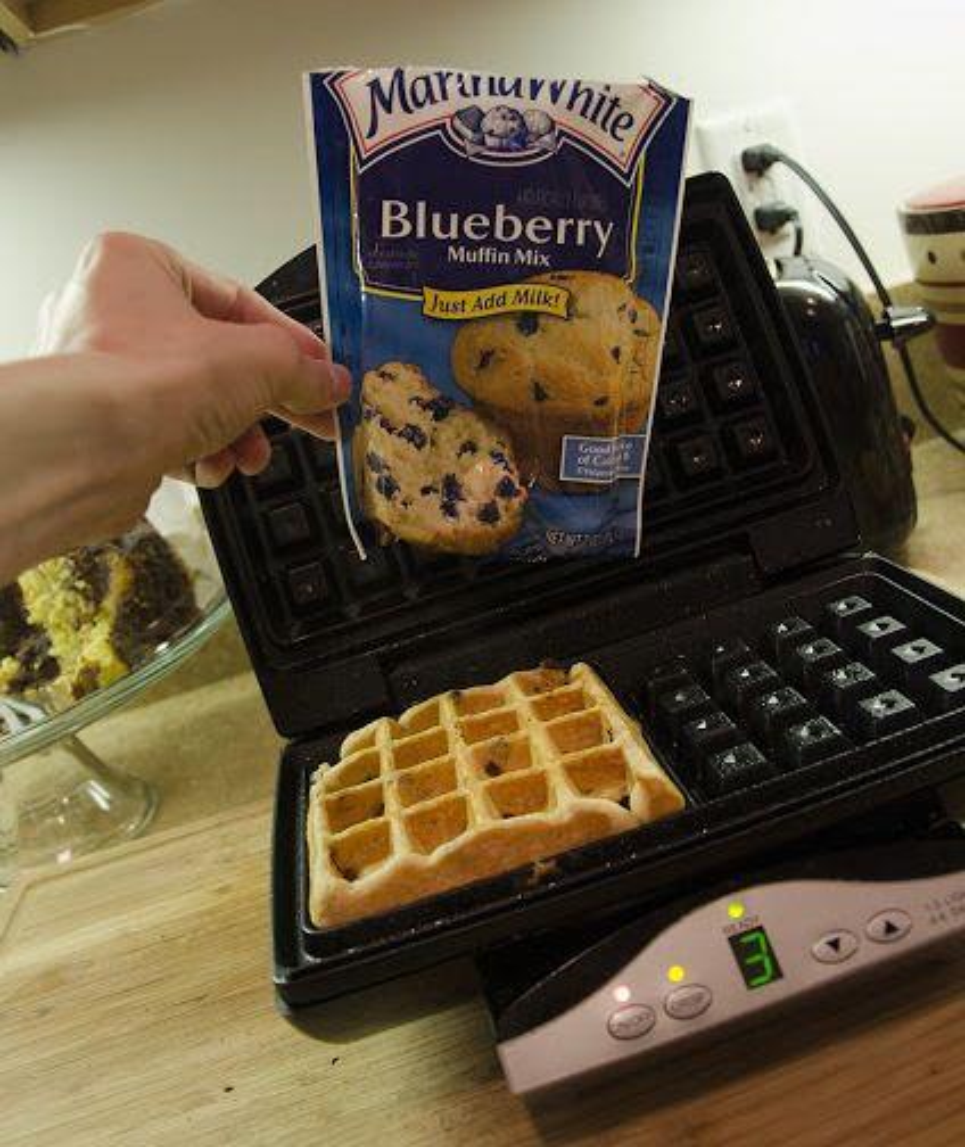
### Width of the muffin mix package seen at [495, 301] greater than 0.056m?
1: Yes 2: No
1

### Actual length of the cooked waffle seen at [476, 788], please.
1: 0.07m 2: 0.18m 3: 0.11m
3

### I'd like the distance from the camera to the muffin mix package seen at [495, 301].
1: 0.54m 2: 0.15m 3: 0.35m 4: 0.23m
1

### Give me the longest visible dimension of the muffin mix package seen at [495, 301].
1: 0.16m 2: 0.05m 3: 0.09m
1

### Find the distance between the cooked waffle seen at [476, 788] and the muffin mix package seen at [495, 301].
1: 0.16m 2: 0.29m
1

